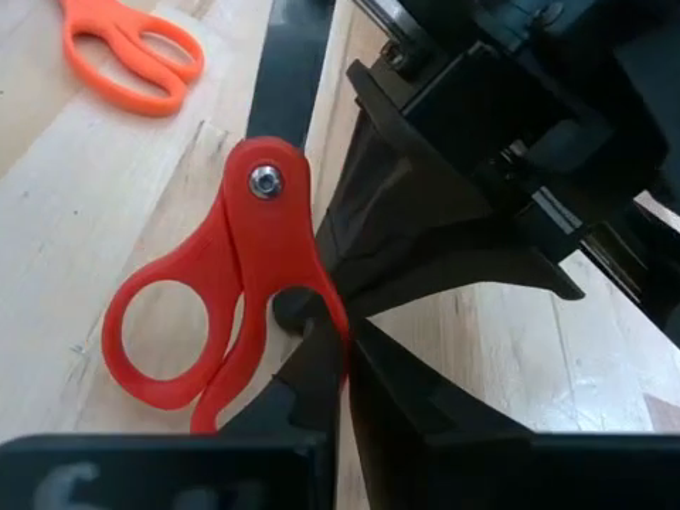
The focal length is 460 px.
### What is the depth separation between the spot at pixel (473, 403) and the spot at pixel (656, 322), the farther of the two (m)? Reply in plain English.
That's about 0.075 m.

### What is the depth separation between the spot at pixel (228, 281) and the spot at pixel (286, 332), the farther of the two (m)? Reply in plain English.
That's about 0.044 m.

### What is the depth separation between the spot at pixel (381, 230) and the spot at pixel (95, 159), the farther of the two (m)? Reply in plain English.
That's about 0.023 m.

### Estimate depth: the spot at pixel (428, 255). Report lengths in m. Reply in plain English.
0.133 m.

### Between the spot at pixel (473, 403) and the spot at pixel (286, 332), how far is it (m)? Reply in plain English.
Around 0.087 m, point to point.

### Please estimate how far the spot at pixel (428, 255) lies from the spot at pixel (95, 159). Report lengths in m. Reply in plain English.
My estimate is 0.115 m.

